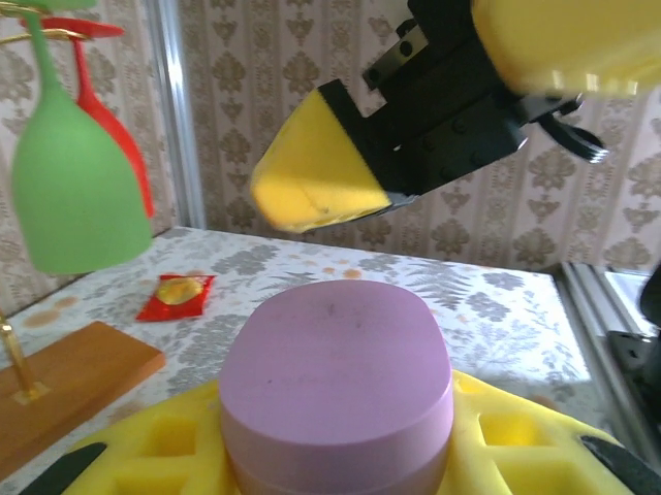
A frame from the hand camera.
Figure out whether the spot at pixel 609,359 or the spot at pixel 100,293 is nearer the camera.

the spot at pixel 609,359

The spot at pixel 527,169 is it farther from camera than the spot at pixel 67,139? Yes or no?

yes

From where this photo was taken, how far away is the spot at pixel 138,432?

approximately 6.4 centimetres

Pick the nearer of the spot at pixel 644,27 and the spot at pixel 570,319.

the spot at pixel 644,27

Distance, the spot at pixel 644,27 to the spot at pixel 100,293?

approximately 65.8 centimetres

